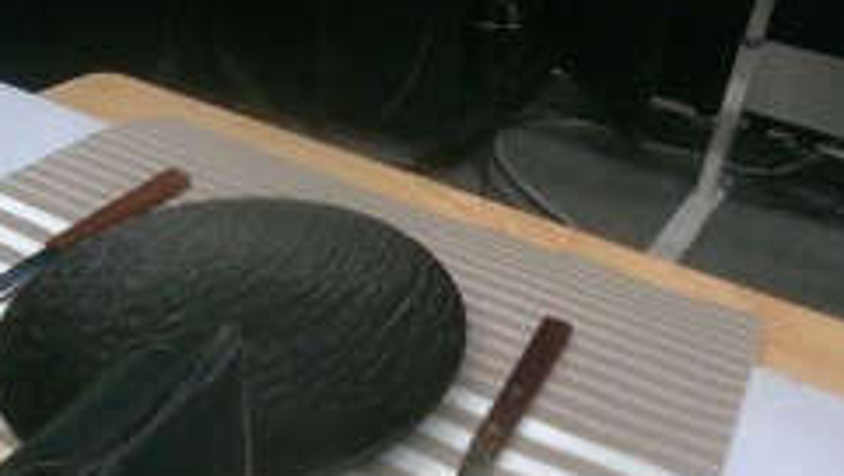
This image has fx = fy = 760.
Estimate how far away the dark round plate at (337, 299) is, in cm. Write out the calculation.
True span ≈ 20.6 cm
Opposite edges: (25, 288), (450, 381)
Span in the image = sqrt((450 - 25)^2 + (381 - 288)^2) = 435 px
Depth = focal length * true span / span in the image = 760 * 20.6 / 435 = 36.0 cm
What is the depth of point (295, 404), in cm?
33.3
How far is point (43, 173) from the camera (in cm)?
47.7
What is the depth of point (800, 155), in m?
1.950
